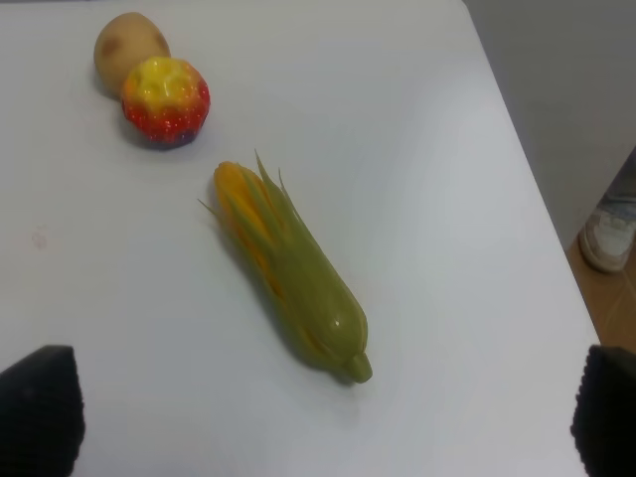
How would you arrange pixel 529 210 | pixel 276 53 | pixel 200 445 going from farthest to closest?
pixel 276 53
pixel 529 210
pixel 200 445

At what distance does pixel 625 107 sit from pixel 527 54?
0.745 ft

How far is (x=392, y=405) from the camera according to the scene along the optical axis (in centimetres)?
37.4

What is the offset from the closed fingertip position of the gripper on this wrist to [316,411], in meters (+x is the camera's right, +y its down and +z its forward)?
(-0.004, 0.074, 0.251)

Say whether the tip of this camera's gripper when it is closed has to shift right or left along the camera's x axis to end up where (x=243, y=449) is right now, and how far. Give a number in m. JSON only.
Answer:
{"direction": "left", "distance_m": 0.047}

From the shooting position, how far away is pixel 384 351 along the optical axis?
39.5 cm

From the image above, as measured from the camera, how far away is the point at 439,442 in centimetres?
36.2

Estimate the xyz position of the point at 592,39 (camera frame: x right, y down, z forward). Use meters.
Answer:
(0.369, -0.271, 0.805)

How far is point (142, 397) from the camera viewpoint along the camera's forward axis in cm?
37.3

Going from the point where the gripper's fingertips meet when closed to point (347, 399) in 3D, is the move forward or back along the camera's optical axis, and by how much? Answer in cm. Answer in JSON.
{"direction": "forward", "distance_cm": 25.6}

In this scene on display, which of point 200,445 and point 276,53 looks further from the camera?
point 276,53

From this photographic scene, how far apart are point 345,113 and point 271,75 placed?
0.270 feet

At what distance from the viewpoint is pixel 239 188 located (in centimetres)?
42.5

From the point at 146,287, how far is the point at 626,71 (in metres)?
0.77

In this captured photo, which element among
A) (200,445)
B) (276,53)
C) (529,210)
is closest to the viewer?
(200,445)

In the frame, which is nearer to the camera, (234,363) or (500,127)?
(234,363)

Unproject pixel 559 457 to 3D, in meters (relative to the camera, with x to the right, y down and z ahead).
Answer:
(0.145, 0.128, 0.359)

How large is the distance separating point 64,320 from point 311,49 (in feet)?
1.10

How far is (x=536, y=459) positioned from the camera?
35.8 cm

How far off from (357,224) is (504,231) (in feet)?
0.36

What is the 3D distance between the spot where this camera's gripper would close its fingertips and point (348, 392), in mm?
267

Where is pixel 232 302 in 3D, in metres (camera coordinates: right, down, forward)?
(-0.058, 0.041, 0.413)

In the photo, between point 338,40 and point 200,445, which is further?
point 338,40

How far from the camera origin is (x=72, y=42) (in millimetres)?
569

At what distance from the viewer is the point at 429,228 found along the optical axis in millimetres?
455

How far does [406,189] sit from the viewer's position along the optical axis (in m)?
0.48

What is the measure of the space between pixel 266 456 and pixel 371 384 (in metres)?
0.08
